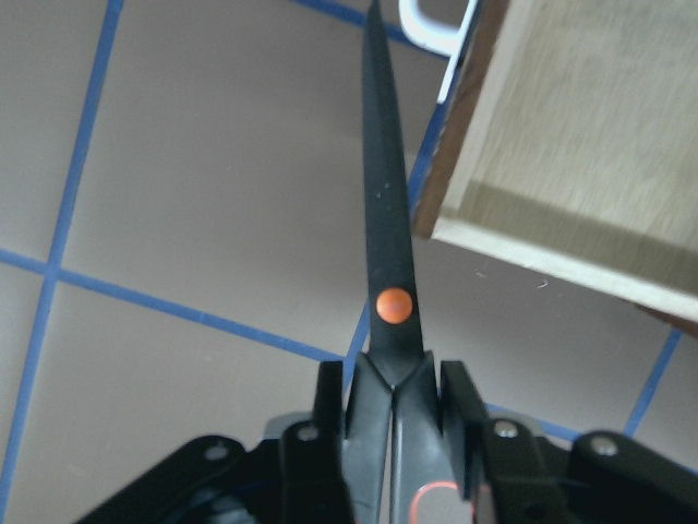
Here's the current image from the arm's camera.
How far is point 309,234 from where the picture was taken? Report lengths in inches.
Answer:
Roughly 15 in.
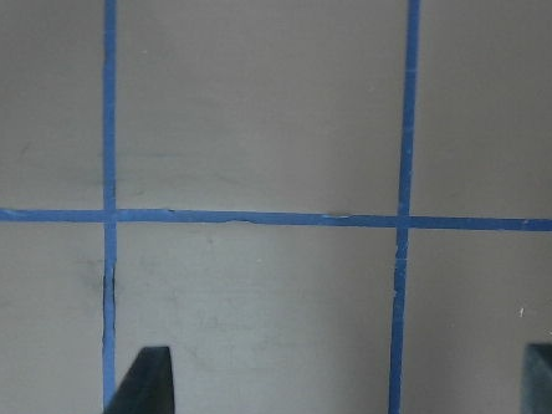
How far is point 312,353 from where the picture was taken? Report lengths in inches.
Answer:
Roughly 19 in.
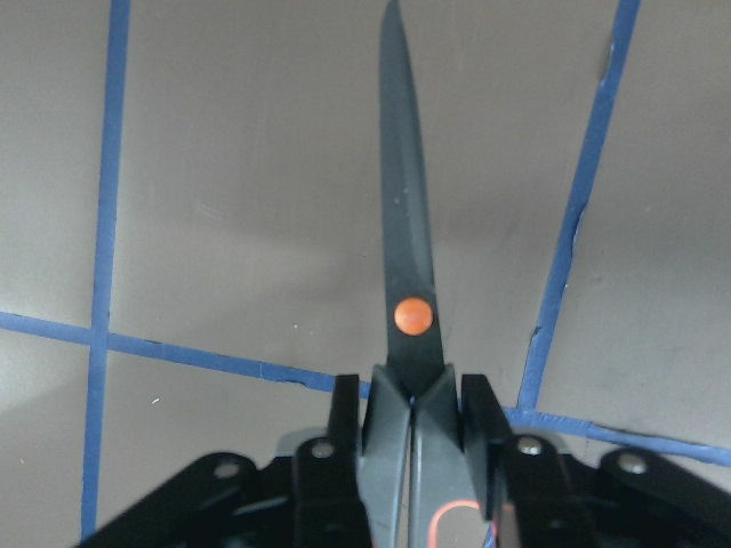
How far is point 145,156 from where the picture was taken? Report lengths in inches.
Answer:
Roughly 11 in.
